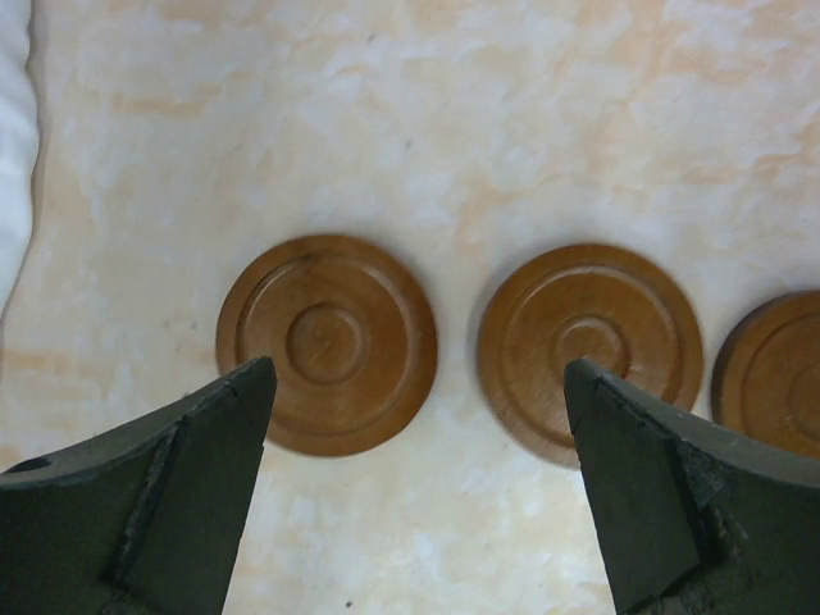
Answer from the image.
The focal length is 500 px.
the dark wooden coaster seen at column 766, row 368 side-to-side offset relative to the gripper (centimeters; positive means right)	+16.9
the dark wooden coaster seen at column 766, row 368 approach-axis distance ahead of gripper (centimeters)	5.3
